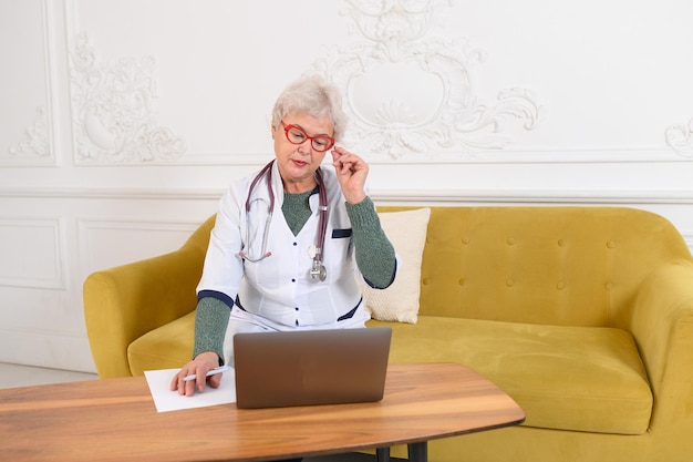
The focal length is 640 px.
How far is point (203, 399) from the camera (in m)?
1.321
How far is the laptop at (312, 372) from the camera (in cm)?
119.7
